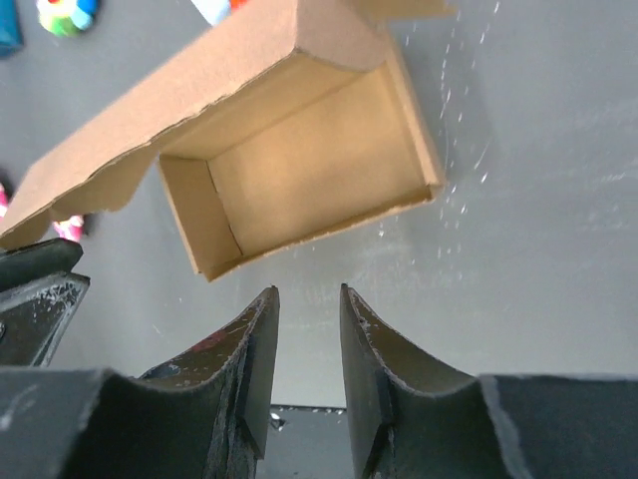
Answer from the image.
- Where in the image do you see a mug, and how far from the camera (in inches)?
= Not found.
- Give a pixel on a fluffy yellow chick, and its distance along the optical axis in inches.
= No fluffy yellow chick visible.
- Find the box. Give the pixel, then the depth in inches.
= (300, 171), 11.5 in
